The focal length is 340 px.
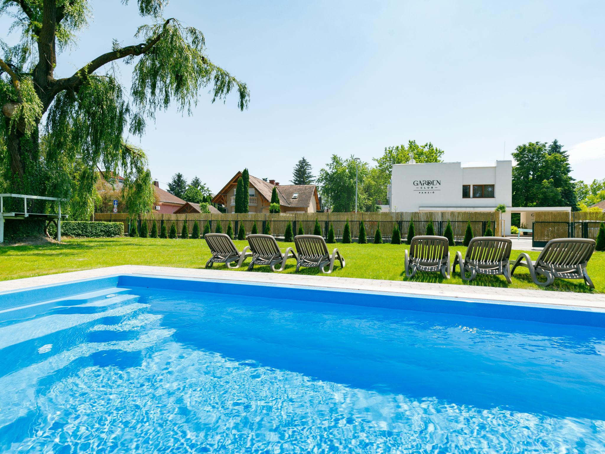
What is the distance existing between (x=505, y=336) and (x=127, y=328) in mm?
5512

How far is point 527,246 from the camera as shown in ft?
56.3

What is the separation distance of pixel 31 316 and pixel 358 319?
5.29 meters

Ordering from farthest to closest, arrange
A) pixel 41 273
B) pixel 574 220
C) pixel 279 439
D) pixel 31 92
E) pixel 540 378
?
1. pixel 574 220
2. pixel 31 92
3. pixel 41 273
4. pixel 540 378
5. pixel 279 439

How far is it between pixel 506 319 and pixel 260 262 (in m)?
5.62

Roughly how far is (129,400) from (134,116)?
14.8m

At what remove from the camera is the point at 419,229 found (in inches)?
822

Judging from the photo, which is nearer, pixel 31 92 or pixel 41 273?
pixel 41 273

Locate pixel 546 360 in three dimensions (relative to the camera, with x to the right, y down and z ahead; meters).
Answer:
(2.89, 1.58, 4.07)

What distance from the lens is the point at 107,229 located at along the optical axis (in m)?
23.1

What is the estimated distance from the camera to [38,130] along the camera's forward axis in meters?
14.6

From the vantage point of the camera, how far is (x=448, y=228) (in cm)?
1684

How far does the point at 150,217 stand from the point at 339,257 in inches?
616

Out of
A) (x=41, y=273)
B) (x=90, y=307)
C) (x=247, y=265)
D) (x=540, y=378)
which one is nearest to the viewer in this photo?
(x=540, y=378)

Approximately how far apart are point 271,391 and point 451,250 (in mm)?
12939

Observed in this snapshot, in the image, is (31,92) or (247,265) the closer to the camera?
(247,265)

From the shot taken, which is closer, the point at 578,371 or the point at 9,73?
the point at 578,371

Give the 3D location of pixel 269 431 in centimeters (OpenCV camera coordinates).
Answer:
(-27, 168, 282)

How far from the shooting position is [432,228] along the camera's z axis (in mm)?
18109

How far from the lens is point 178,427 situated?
112 inches

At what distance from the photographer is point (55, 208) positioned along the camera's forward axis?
15.1 metres

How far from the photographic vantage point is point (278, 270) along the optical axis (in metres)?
8.98

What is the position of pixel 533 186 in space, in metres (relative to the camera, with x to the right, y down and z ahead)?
(34.28, -6.07, 50.91)
